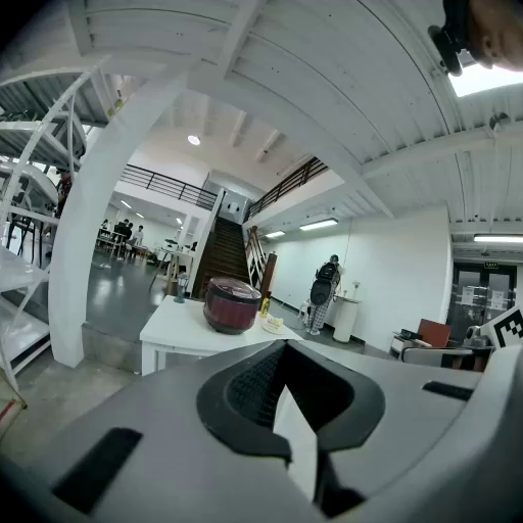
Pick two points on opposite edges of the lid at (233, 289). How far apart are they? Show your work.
Actual size ≈ 24.5 cm
Edge pixels: (209, 281), (260, 298)
Size in pixels = √((260 - 209)² + (298 - 281)²) = 54 px
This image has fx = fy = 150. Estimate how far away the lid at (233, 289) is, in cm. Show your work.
Depth = focal length × actual size / size in pixels = 150 × 24.5 / 54 = 68.1 cm
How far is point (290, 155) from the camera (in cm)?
630.8
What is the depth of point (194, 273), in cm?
263.9
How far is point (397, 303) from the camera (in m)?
2.161
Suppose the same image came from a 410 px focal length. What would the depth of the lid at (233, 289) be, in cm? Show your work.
Depth = focal length × actual size / size in pixels = 410 × 24.5 / 54 = 186.0 cm
